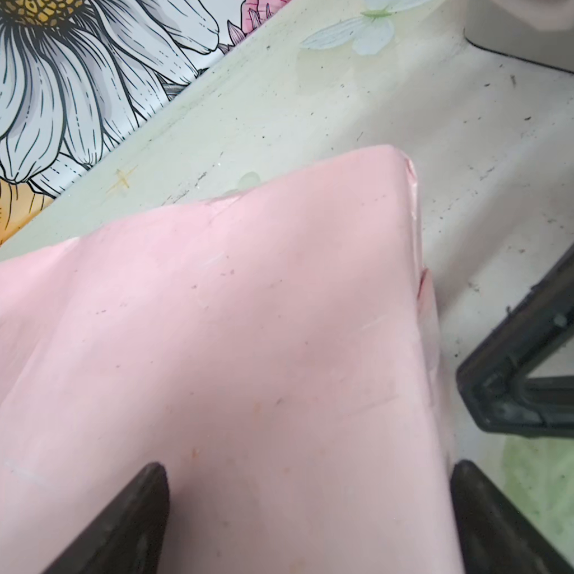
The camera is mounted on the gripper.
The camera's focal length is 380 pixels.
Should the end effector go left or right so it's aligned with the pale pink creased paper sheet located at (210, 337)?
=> Left, that's it.
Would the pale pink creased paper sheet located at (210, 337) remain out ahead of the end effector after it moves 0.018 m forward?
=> yes
